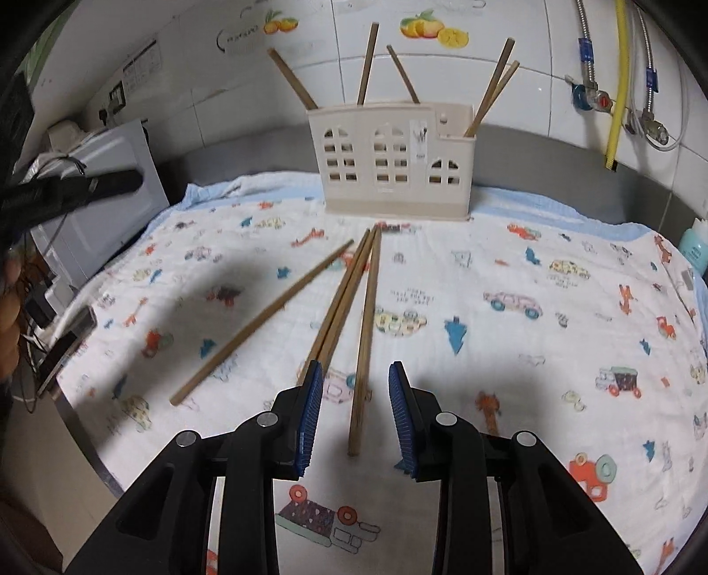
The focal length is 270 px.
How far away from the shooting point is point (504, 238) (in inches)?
10.85

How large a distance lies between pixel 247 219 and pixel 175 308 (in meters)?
0.184

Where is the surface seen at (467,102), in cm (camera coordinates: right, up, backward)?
(17.0, 29.5, -30.0)

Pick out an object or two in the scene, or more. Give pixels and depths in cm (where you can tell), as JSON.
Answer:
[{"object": "printed cloth", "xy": [508, 345], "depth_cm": 17.8}, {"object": "cream house-shaped utensil holder", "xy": [392, 161], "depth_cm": 27.6}, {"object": "white appliance", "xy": [110, 228]}, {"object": "teal bottle", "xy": [693, 249]}, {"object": "yellow hose", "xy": [623, 69]}]

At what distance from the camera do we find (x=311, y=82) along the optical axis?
33.5cm

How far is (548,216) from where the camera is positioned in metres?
0.311

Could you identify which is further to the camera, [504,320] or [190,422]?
[504,320]

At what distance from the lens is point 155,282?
0.960 ft

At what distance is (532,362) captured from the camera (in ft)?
0.537

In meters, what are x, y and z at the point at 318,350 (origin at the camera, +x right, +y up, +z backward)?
(-0.025, -0.035, -0.192)

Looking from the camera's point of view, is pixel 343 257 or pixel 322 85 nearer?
pixel 343 257

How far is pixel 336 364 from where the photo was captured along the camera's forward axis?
18.7 cm

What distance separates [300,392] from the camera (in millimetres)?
94

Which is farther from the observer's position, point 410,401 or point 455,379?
point 455,379

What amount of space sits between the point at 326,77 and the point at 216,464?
483mm

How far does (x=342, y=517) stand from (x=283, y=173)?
0.474 m

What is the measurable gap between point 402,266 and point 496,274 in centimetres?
9.3

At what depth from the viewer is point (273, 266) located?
10.98 inches
